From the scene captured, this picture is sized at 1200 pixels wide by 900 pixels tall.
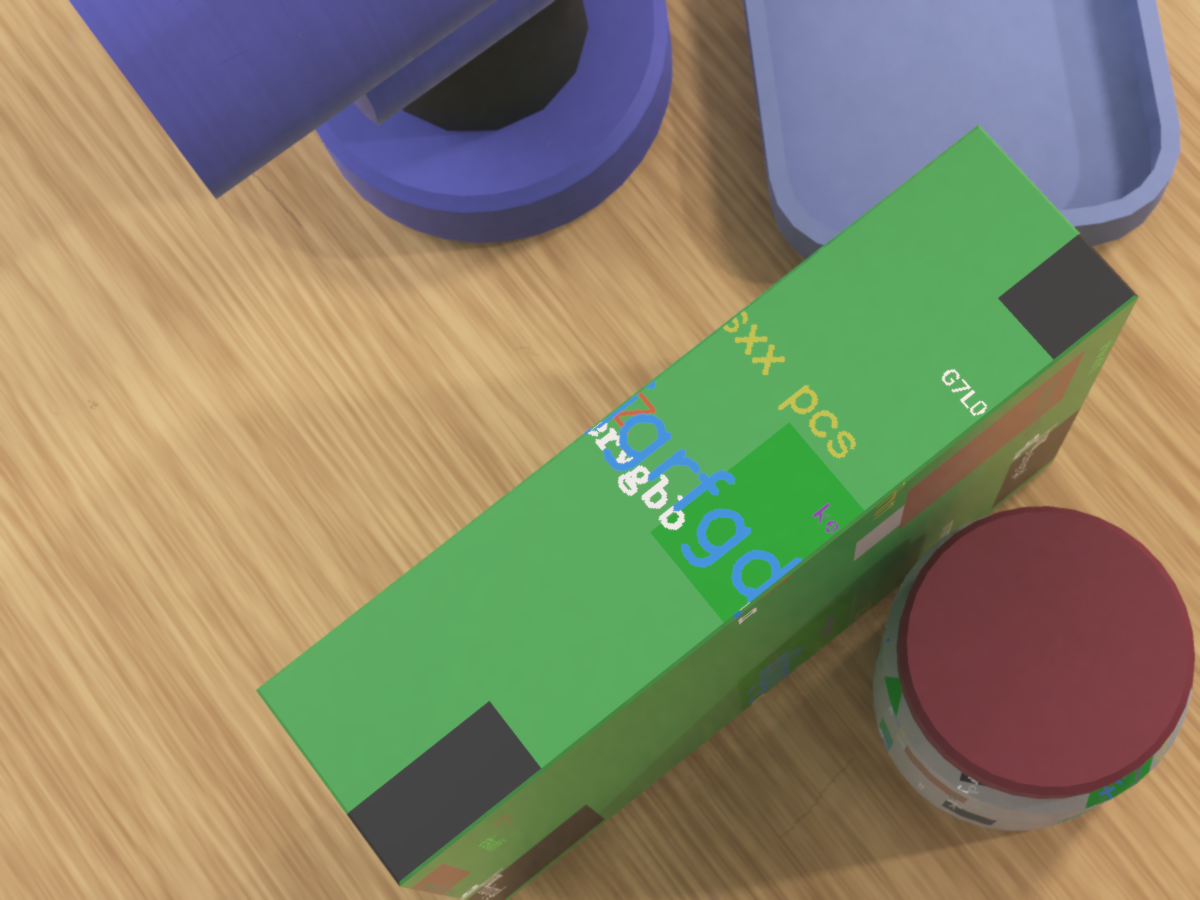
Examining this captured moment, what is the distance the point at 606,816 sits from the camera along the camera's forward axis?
0.60 m

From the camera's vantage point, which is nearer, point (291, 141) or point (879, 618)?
point (291, 141)

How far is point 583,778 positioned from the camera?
0.50 metres

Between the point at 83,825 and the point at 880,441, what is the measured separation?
29.8 centimetres

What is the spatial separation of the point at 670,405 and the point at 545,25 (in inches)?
6.55

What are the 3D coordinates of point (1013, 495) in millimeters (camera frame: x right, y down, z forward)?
(127, 14, 620)

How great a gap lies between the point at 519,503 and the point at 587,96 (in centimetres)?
20.3

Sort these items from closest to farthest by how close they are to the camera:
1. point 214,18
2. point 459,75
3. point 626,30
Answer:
point 214,18 < point 459,75 < point 626,30

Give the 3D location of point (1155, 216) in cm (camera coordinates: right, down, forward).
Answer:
(17.5, -7.4, 63.8)

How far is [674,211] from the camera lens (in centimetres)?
65.3

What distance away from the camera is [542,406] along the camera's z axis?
0.64 metres

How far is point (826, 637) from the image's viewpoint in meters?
0.60

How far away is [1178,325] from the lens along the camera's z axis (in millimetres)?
628

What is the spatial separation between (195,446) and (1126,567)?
0.972 ft

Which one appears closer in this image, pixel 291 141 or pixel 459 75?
pixel 291 141

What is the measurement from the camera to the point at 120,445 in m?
0.65

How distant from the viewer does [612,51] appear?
2.068 feet
